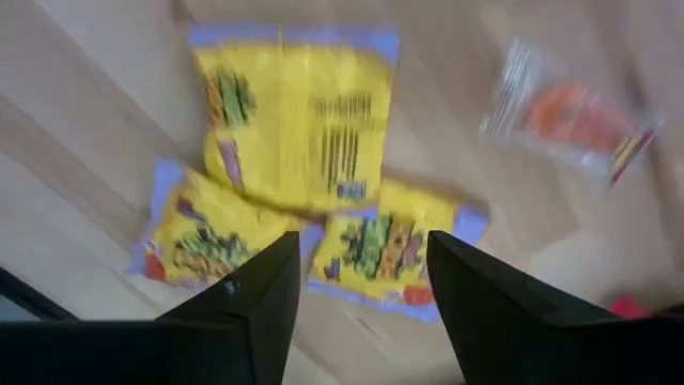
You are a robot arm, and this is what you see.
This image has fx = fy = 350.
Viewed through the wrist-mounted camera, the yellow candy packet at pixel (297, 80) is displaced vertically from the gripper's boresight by 4.8 centimeters up.
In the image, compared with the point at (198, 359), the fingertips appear higher.
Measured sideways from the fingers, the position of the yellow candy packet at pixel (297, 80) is 2.7 centimeters to the left.
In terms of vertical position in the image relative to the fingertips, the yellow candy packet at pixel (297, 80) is further up.
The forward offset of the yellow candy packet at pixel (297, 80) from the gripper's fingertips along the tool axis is 4.4 centimeters.
